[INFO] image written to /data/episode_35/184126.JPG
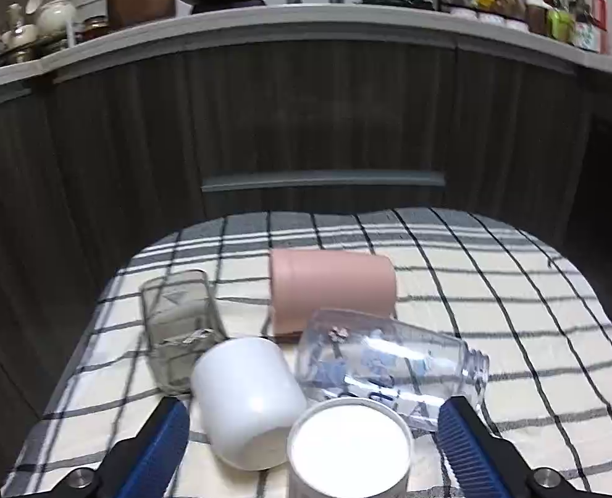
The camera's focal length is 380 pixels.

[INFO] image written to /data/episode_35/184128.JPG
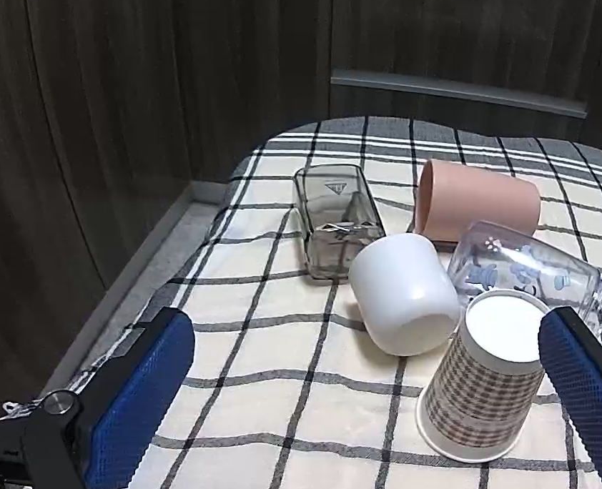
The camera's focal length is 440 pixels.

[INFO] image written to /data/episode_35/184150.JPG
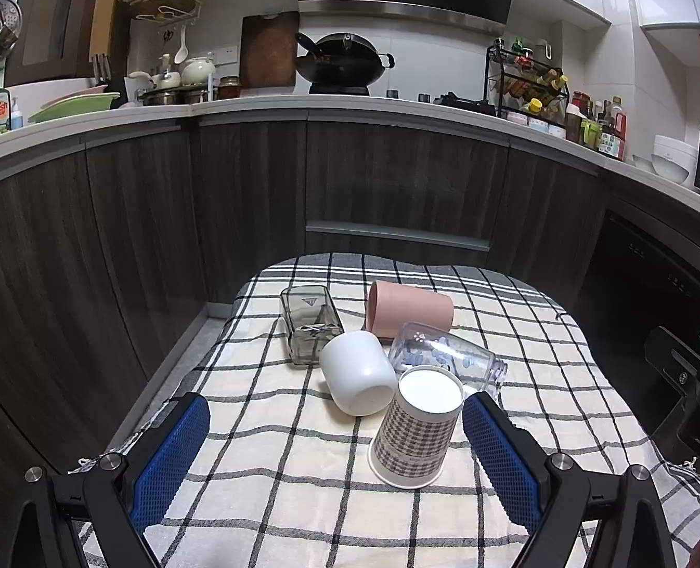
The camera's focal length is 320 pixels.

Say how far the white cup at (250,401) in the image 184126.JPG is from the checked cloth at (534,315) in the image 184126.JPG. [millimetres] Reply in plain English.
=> Close to 306 mm.
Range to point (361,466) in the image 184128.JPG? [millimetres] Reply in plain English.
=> About 236 mm from the camera.
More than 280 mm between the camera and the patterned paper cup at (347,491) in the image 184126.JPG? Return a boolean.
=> false
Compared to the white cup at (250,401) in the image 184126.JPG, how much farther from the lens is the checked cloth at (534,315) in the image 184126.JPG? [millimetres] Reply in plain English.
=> Estimated 143 mm.
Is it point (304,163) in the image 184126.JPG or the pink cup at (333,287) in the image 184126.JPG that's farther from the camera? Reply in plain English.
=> Point (304,163) in the image 184126.JPG is the more distant one.
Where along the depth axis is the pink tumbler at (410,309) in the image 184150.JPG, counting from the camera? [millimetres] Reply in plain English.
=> I'd say 387 mm.
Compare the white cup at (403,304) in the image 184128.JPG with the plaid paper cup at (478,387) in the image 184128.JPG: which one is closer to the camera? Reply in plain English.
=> The plaid paper cup is closer to the camera.
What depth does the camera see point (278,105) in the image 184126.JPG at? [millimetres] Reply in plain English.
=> Point (278,105) in the image 184126.JPG sits about 795 mm away.
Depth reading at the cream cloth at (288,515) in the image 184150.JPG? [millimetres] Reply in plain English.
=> 199 mm from the camera.
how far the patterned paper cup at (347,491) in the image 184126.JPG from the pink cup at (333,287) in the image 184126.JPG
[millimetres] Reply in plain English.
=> Looks like 195 mm.
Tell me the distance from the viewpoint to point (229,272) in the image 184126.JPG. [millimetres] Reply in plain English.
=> 425 mm or so.
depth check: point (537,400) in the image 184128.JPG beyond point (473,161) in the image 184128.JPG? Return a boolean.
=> false
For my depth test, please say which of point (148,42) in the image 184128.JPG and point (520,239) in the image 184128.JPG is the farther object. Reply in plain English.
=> It would be point (148,42) in the image 184128.JPG.
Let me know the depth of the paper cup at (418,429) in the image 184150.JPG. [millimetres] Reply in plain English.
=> The depth is 205 mm.
